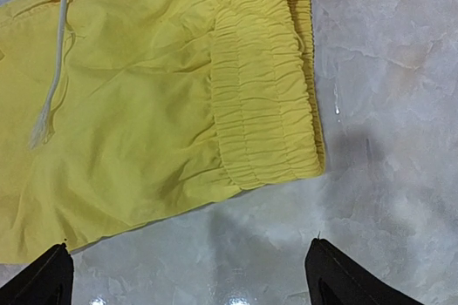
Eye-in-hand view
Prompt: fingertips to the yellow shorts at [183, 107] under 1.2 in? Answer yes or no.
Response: No

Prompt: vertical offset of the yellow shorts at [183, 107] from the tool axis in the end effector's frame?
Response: 1.0 in up

